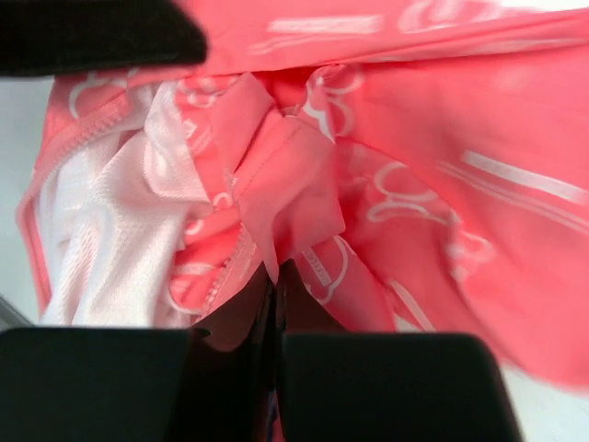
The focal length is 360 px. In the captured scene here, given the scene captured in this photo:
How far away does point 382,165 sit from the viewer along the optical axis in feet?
0.518

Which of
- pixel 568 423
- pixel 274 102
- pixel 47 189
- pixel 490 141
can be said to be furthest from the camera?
pixel 568 423

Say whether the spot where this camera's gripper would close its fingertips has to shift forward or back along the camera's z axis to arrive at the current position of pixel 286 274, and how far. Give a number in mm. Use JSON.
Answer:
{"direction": "back", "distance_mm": 28}

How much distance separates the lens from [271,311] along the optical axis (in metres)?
0.095

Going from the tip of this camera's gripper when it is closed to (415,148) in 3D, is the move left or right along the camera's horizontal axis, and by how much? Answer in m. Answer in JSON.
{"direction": "right", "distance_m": 0.057}

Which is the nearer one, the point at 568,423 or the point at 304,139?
the point at 304,139

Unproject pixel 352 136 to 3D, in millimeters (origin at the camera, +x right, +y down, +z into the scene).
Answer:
(25, -39, 158)

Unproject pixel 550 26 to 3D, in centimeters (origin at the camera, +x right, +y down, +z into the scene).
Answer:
(8.5, -6.6, 11.8)

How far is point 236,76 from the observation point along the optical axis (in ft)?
0.499

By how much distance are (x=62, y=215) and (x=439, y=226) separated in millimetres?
180

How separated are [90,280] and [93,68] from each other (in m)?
0.087

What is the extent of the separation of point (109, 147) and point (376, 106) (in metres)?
0.123

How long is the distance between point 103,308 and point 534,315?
0.182 meters

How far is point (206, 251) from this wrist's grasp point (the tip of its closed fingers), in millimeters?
35

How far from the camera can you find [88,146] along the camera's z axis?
0.550ft

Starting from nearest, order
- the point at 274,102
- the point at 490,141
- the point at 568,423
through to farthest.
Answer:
the point at 490,141
the point at 274,102
the point at 568,423

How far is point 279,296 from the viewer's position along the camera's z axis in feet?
0.334

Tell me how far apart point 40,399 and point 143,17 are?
0.147 meters

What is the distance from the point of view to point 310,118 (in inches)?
5.46

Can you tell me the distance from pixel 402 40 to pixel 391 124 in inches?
1.29

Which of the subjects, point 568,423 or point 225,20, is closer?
point 225,20

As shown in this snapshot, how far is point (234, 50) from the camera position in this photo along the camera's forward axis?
14.8 cm

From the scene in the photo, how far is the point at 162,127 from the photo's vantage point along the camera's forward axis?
155mm

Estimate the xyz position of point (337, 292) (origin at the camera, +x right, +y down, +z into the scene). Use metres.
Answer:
(0.017, 0.026, 0.141)

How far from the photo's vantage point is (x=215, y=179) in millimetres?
155

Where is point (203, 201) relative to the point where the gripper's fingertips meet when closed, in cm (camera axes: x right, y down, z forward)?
(-3.4, -2.8, 0.9)

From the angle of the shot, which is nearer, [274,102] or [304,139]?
[304,139]
